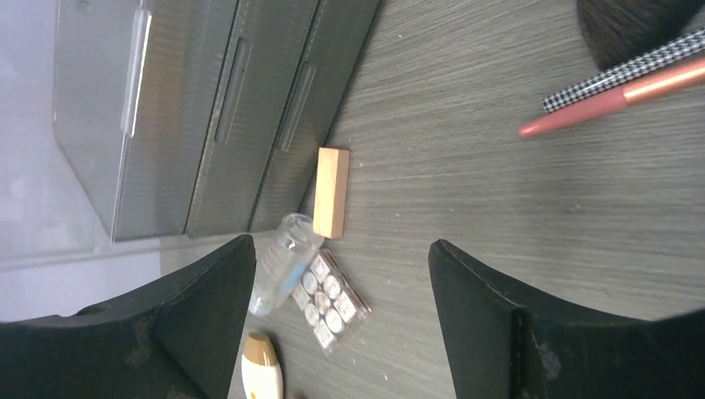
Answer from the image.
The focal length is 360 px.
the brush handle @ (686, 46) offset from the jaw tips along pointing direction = 0.070 m
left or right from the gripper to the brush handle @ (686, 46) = Right
